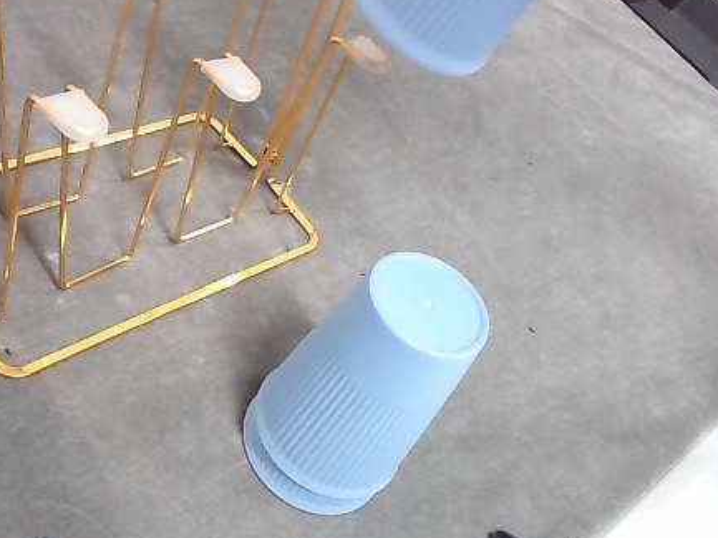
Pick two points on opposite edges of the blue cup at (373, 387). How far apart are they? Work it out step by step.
True size ~ 7.0 cm
Edges: (304, 338), (427, 425)
Apparent size = sqrt((427 - 304)**2 + (425 - 338)**2) = 151 px
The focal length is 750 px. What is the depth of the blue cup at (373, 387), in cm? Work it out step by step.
Distance = focal length * true size / apparent size = 750 * 7.0 / 151 = 34.8 cm
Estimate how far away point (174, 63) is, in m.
0.546
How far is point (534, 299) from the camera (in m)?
0.547
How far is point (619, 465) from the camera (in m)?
0.485
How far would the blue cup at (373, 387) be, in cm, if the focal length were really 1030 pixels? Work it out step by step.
Distance = focal length * true size / apparent size = 1030 * 7.0 / 151 = 47.7 cm
